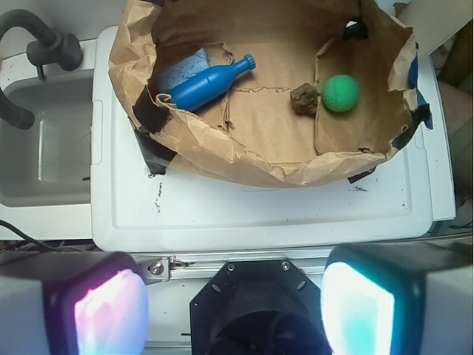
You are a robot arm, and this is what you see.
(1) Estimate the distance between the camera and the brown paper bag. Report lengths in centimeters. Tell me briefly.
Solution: 29.8 cm.
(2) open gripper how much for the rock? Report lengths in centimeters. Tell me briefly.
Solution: About 3.0 cm.
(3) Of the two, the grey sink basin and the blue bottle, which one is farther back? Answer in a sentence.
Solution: The grey sink basin is further away.
